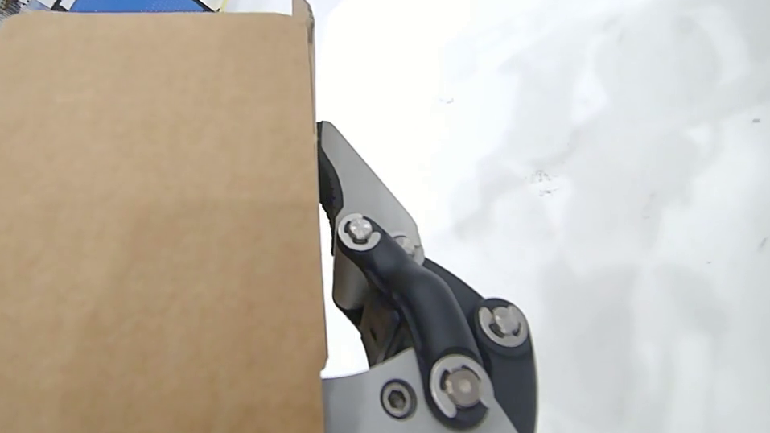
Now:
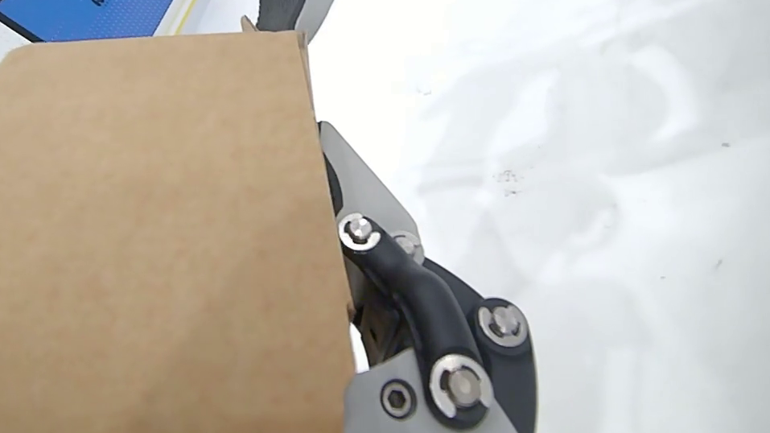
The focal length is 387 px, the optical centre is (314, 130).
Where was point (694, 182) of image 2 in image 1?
[730, 161]
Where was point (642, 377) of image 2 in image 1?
[699, 364]
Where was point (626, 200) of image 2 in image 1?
[663, 187]
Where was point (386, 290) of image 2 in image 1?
on the gripper
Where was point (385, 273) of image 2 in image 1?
on the gripper
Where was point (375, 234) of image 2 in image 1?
on the gripper
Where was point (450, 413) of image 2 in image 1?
on the gripper
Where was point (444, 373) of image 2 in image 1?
on the gripper
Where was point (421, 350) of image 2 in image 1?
on the gripper
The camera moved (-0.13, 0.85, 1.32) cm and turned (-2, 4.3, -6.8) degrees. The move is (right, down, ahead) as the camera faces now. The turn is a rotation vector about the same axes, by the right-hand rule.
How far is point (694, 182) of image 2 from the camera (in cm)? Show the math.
In image 1: (730, 161)
Lens distortion: too large to triangulate
Estimated depth: about 23.9 cm
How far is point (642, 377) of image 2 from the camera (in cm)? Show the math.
In image 1: (699, 364)
Lens distortion: too large to triangulate
Estimated depth: about 20.8 cm
